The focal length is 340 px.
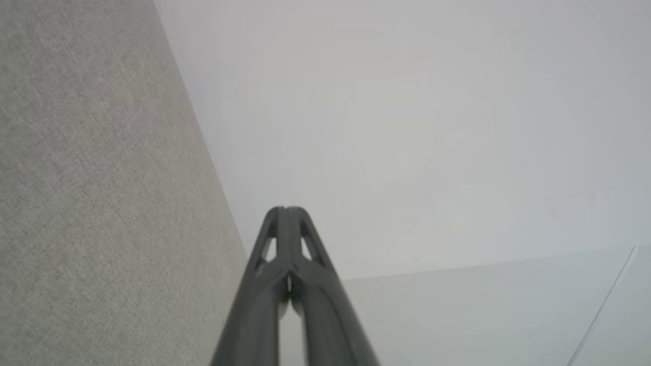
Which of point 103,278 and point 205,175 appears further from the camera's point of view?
point 205,175

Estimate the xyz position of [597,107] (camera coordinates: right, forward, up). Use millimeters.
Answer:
(383, 498, 108)

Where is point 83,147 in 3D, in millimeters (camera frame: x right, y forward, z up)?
(-142, 180, 21)

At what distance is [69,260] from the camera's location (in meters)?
0.16

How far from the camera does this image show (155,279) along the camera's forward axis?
23.3 cm

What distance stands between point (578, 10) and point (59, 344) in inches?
23.61

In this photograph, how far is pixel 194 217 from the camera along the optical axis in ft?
1.02

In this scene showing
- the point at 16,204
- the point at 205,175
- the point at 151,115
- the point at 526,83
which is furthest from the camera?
the point at 526,83

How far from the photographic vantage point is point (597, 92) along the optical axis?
1.595ft

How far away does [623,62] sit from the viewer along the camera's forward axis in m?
0.47

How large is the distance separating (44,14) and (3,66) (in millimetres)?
47

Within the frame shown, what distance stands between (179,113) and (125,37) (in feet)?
0.31

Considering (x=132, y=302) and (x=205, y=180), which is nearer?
(x=132, y=302)

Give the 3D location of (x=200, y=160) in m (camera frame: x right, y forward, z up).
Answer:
(-0.140, 0.361, 0.025)

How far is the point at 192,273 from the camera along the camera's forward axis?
0.944 ft

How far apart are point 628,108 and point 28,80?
0.68 m

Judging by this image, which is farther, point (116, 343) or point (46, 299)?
point (116, 343)

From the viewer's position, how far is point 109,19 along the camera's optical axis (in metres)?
0.22

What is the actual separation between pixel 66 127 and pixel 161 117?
0.358ft

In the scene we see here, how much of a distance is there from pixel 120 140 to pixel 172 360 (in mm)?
164

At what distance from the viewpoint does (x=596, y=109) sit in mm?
499

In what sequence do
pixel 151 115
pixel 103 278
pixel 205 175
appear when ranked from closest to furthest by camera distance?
pixel 103 278
pixel 151 115
pixel 205 175

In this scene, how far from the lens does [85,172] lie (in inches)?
7.04
